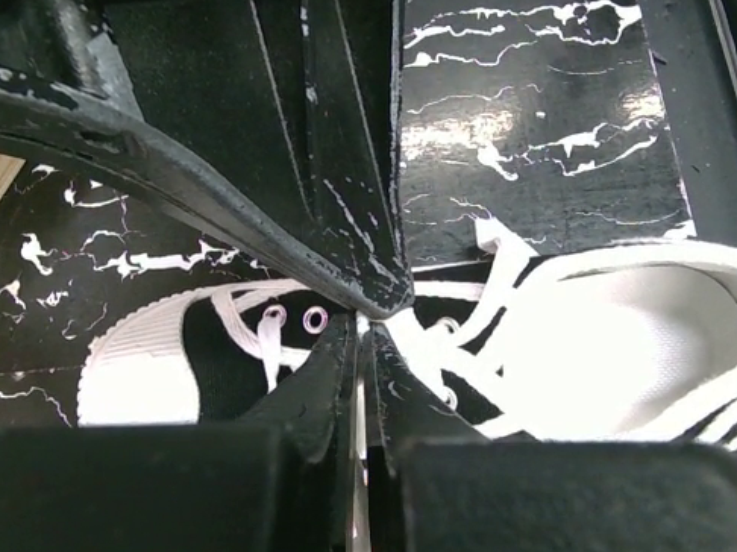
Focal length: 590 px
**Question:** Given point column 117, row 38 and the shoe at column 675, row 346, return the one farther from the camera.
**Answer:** Between point column 117, row 38 and the shoe at column 675, row 346, the more distant from the lens is the shoe at column 675, row 346.

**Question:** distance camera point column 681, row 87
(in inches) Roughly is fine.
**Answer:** From the lens, point column 681, row 87 is about 10 inches away.

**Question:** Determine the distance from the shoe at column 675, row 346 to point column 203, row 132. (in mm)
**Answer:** The distance from the shoe at column 675, row 346 to point column 203, row 132 is 172 millimeters.

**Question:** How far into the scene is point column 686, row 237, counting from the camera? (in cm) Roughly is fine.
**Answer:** Point column 686, row 237 lies at roughly 24 centimeters from the camera.

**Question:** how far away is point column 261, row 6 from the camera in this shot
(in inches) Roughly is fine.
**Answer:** Point column 261, row 6 appears at a camera distance of 4 inches.

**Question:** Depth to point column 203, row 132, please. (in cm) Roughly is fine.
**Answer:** Seen from the camera, point column 203, row 132 lies at a depth of 10 centimeters.

